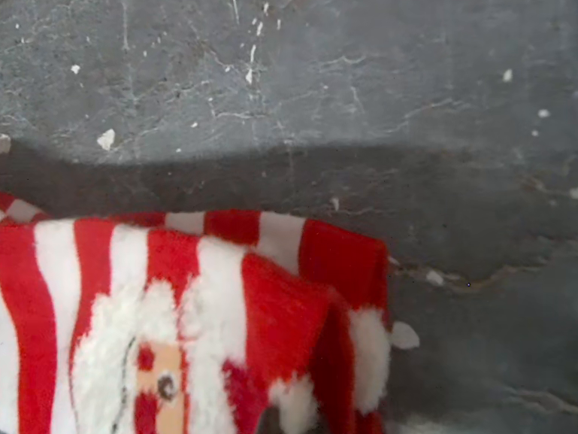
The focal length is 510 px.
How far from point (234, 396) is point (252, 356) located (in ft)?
0.03

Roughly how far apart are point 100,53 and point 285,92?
0.234 feet

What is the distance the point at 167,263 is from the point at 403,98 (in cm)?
7.2

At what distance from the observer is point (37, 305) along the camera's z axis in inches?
6.38

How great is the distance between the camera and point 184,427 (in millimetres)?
121

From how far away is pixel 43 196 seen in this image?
0.19 meters

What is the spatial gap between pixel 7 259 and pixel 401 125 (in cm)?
12.9

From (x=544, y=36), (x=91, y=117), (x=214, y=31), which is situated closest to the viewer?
(x=544, y=36)

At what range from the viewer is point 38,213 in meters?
0.17

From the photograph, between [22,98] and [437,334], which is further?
[22,98]

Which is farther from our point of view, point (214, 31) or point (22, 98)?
point (22, 98)

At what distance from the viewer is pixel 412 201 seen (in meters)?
0.13

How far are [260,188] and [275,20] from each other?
0.05 meters

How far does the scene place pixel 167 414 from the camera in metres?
0.12

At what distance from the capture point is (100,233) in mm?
141

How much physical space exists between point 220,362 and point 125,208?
0.08 meters

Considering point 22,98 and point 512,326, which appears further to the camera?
point 22,98

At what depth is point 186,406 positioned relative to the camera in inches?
4.77

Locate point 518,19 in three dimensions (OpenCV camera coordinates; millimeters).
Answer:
(56, -45, 117)

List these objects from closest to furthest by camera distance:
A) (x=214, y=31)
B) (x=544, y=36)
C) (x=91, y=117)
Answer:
1. (x=544, y=36)
2. (x=214, y=31)
3. (x=91, y=117)

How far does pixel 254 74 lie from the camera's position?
0.15 m

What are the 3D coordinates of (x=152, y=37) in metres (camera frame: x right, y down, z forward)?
(-0.045, -0.055, 0.161)

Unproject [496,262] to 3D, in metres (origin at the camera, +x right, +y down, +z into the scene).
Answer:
(0.051, 0.010, 0.126)
